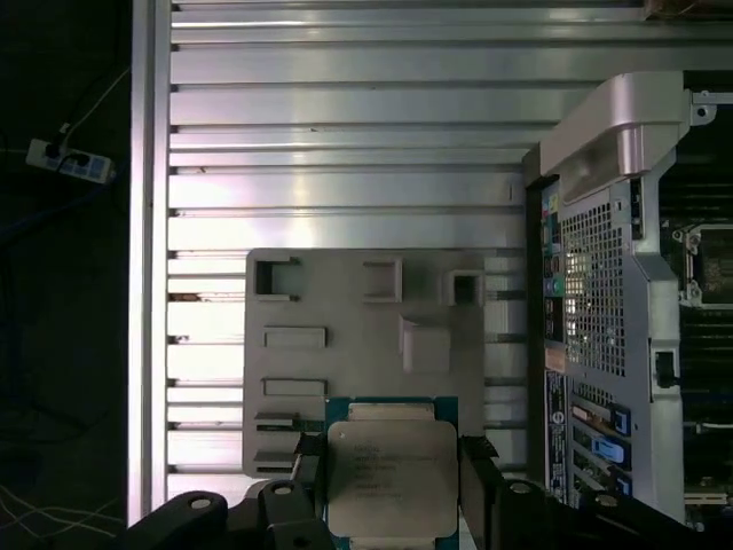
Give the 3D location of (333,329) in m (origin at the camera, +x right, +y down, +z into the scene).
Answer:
(-0.030, 0.044, 0.412)

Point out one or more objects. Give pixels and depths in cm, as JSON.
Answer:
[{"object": "open dark metal computer case", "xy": [614, 285], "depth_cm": 28.5}, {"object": "ribbed silver aluminium table", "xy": [344, 114], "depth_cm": 42.7}, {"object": "large flat grey plastic plate", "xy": [344, 332], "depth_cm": 41.2}, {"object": "cpu", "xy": [391, 489], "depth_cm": 14.4}]

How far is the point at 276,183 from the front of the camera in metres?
0.424

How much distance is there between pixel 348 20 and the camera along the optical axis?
1.411 ft

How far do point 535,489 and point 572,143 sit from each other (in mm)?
268

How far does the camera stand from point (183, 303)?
42.1 centimetres

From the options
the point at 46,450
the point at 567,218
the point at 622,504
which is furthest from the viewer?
the point at 46,450

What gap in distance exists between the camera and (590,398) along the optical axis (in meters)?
0.319

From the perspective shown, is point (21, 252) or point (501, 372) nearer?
point (501, 372)

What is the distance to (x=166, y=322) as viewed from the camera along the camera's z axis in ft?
1.390

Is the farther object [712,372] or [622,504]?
[712,372]

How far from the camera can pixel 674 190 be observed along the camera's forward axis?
399 millimetres

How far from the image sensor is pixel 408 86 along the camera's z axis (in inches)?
16.81

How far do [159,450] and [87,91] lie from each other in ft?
4.119

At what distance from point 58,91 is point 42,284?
0.552 m

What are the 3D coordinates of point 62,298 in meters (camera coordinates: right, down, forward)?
(-0.838, 0.049, 1.237)

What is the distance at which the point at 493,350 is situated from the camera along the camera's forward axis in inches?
16.41

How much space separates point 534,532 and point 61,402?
1.465m
